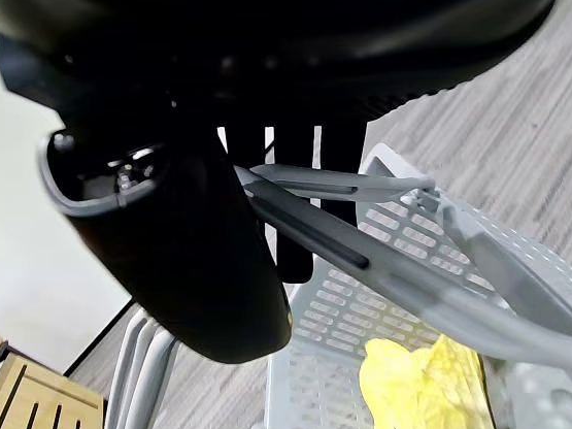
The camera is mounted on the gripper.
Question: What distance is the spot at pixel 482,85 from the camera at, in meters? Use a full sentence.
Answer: The spot at pixel 482,85 lies at roughly 1.319 meters from the camera.

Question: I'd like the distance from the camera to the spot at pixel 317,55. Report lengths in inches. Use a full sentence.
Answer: In this image, the depth of the spot at pixel 317,55 is roughly 2.1 inches.

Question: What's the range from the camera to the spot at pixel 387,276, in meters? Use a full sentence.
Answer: Along the camera's viewing axis, the spot at pixel 387,276 is 0.082 meters out.

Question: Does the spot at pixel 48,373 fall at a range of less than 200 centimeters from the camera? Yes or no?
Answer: Yes

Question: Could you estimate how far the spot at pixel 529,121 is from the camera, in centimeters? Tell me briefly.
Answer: The spot at pixel 529,121 sits 102.2 centimeters from the camera.

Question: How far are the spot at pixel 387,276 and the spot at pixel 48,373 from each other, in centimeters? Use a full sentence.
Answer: As the crow flies, the spot at pixel 387,276 to the spot at pixel 48,373 is 171.3 centimeters.

